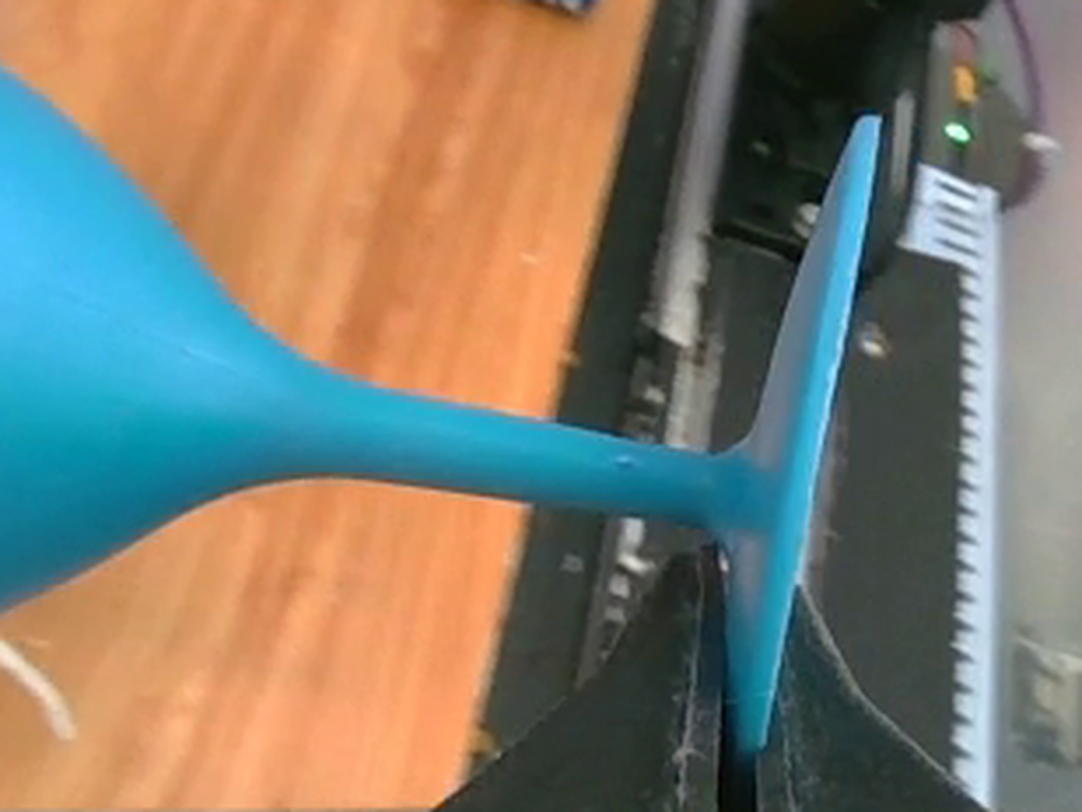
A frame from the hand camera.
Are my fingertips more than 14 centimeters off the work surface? Yes.
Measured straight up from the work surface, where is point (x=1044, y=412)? 0.0 centimeters.
